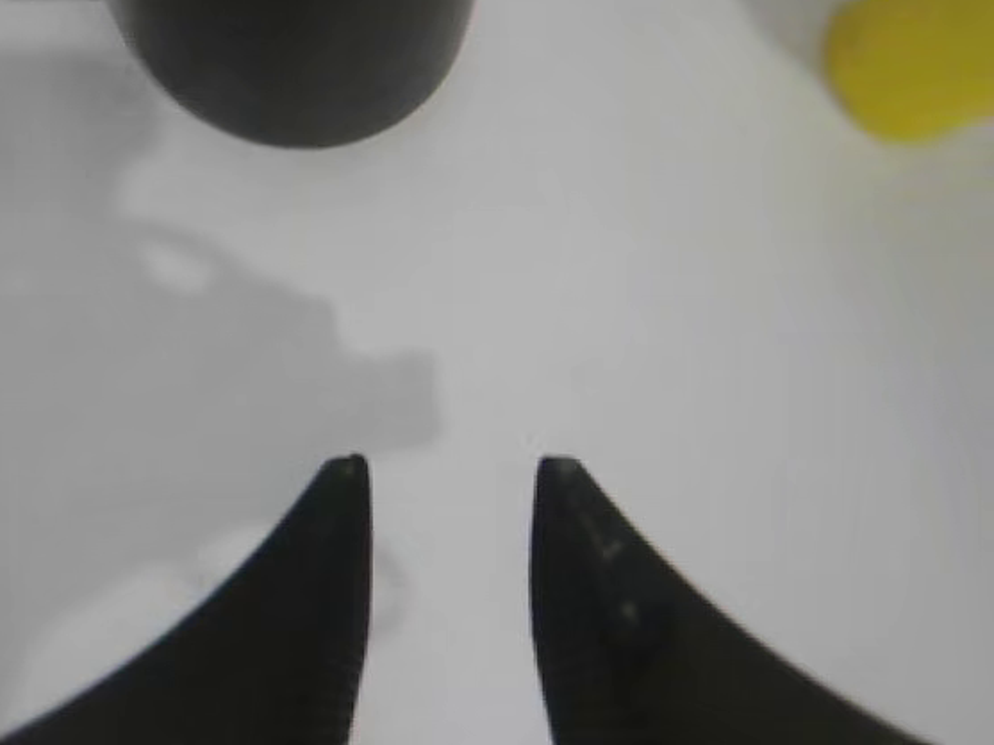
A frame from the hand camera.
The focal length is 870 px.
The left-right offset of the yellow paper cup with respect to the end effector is 12.1 centimetres to the right.
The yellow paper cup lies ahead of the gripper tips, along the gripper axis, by 13.6 centimetres.
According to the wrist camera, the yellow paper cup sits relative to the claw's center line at 4.9 centimetres up.
